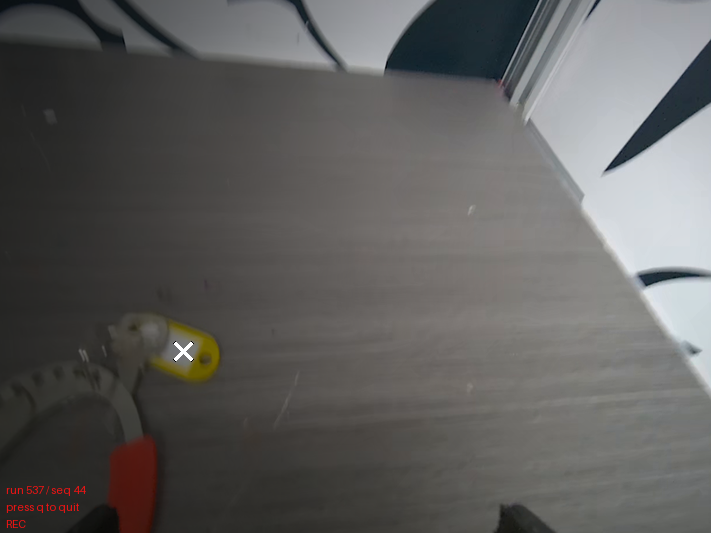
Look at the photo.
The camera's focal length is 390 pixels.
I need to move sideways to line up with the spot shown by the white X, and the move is 2 inches left.
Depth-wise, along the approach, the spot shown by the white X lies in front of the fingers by 4 inches.
